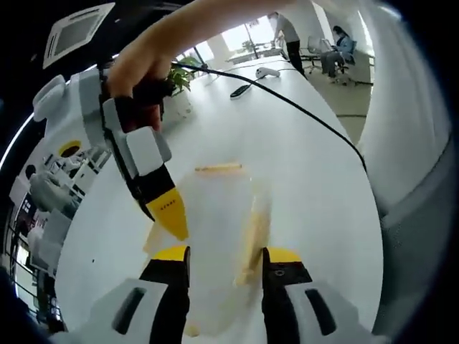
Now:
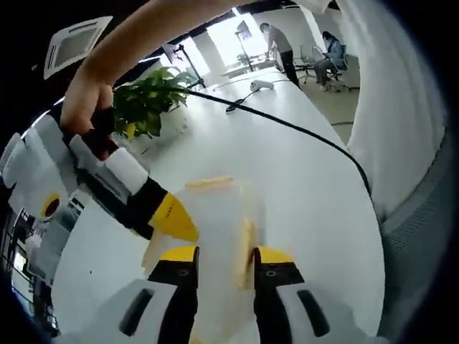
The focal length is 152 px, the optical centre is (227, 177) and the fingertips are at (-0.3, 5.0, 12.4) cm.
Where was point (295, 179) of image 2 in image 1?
[300, 168]
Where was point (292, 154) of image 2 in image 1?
[298, 143]
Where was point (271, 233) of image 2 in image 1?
[276, 226]
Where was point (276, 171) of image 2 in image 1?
[282, 159]
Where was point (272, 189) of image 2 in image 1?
[277, 178]
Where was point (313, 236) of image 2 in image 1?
[315, 230]
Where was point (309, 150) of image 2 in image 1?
[315, 139]
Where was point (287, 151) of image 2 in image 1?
[294, 140]
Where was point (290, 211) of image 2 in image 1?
[294, 203]
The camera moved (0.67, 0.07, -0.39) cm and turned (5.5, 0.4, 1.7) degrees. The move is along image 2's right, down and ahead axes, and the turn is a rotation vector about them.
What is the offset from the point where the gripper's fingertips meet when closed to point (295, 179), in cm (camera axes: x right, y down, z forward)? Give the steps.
In image 1: (300, 168)
Lens distortion: small
Corrected for the turn = (300, 168) rotated by (-5.5, -0.4, -1.7) degrees = (298, 180)
Shift in x = 298 - 295 = 3 px, too small to triangulate
Estimated depth: about 22.9 cm
Right of the camera: about 11.1 cm
Down from the camera: about 0.4 cm
From the fingertips = (right, down, depth) - fingertips = (11.1, 0.4, 22.9) - (-0.3, 5.0, 12.4) = (11.4, -4.6, 10.5) cm
Would closing now pinch that exact spot? no
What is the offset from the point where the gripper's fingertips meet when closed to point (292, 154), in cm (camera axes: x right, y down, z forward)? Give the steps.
In image 1: (298, 143)
Lens distortion: small
Corrected for the turn = (298, 143) rotated by (-5.5, -0.4, -1.7) degrees = (295, 156)
Shift in x = 295 - 292 = 3 px, too small to triangulate
Estimated depth: about 27.1 cm
Right of the camera: about 12.6 cm
Down from the camera: about -4.4 cm
From the fingertips = (right, down, depth) - fingertips = (12.6, -4.4, 27.1) - (-0.3, 5.0, 12.4) = (12.9, -9.4, 14.7) cm
Would closing now pinch that exact spot? no
